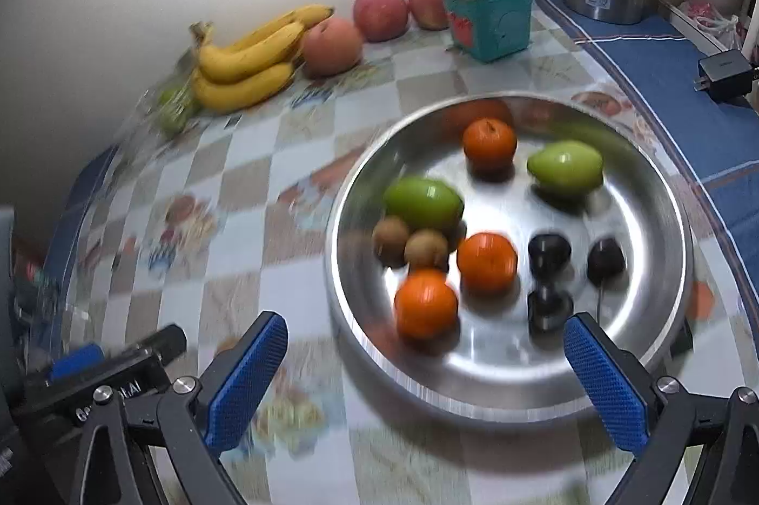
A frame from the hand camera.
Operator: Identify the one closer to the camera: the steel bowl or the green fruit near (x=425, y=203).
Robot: steel bowl
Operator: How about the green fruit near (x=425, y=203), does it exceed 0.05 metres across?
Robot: nope
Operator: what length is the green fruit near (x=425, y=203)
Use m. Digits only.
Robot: 0.054
